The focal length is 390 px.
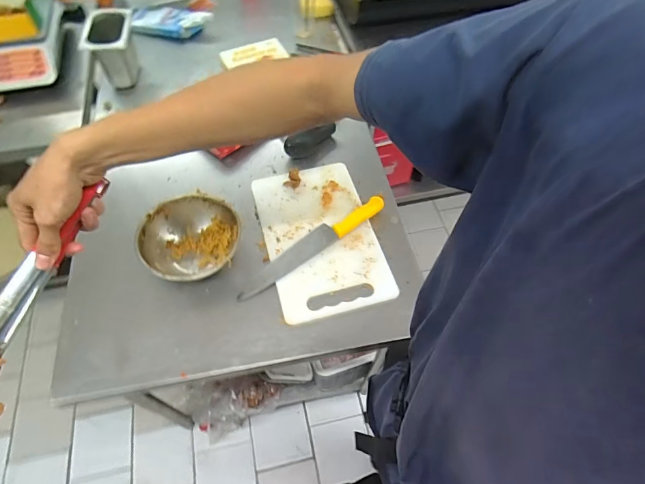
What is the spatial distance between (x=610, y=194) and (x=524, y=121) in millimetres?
72

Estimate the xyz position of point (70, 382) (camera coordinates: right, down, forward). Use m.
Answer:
(-0.440, 0.245, 0.686)

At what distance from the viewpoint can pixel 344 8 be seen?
4.409 ft

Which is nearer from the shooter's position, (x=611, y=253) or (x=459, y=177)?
(x=611, y=253)

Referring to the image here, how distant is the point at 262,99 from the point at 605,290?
1.043ft

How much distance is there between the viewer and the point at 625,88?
201mm

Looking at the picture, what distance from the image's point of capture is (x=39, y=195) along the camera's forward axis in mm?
395

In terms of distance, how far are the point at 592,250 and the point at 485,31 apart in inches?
6.49

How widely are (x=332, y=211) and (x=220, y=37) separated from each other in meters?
0.831

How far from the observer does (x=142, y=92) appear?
1181 millimetres

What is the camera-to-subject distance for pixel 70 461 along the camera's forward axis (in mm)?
1373

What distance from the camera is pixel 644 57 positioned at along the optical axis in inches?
7.62

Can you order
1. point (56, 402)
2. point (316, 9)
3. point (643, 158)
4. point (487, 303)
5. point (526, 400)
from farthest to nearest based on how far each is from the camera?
point (316, 9)
point (56, 402)
point (487, 303)
point (526, 400)
point (643, 158)

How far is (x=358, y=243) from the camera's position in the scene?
0.834 metres

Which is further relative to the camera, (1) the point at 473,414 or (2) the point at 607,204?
(1) the point at 473,414

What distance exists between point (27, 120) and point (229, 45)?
0.640 metres

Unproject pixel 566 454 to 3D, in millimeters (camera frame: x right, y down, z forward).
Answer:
(143, 125, 231)

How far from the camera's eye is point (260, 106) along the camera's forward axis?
38.8 cm

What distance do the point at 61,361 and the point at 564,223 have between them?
79.7cm

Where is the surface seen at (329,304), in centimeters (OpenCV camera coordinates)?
(1.4, 12.3, 77.2)

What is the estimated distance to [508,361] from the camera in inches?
10.70

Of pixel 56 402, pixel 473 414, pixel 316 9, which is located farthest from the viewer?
pixel 316 9

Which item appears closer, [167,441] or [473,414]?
[473,414]
